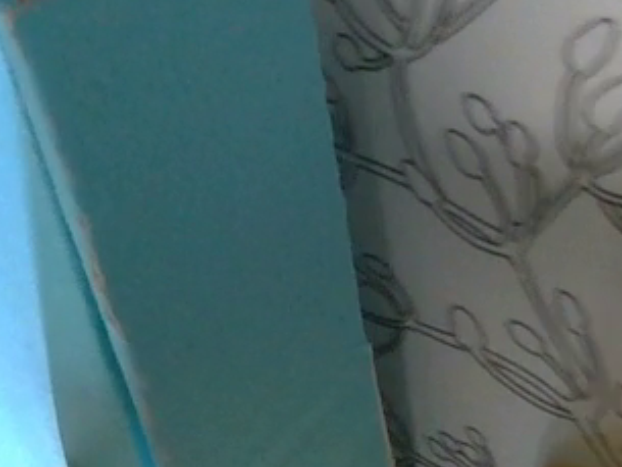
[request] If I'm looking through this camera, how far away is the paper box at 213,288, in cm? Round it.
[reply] roughly 7 cm
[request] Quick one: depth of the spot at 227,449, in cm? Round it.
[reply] roughly 8 cm
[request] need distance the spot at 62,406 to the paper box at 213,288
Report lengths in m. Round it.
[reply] roughly 0.03 m
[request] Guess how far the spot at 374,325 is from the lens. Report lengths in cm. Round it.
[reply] roughly 10 cm
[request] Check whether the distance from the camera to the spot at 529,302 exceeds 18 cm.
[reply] nope
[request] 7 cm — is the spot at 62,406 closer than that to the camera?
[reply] nope
